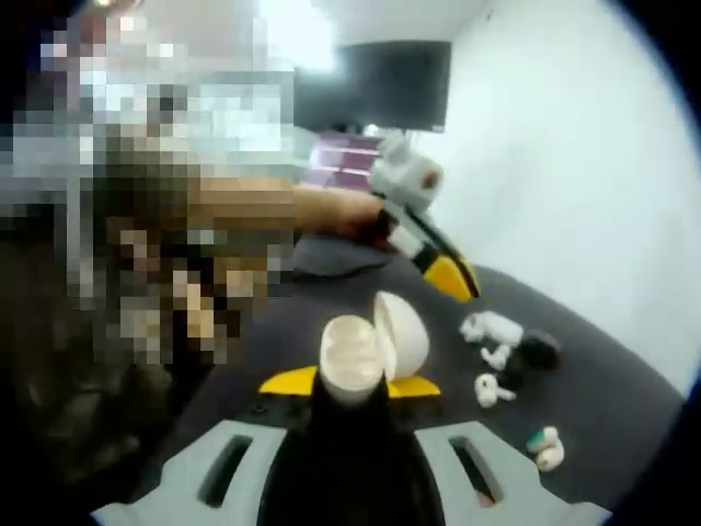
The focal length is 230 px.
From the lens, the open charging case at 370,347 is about 4 inches away.
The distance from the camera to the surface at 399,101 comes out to 23 inches.
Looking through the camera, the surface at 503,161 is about 27 inches away.
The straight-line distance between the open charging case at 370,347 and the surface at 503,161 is 36 inches.
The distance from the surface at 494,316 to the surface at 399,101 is 26 inches.
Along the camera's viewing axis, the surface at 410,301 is 11 inches out.
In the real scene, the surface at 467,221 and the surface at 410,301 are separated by 33 inches, point to point.
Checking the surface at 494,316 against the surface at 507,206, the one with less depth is the surface at 494,316.
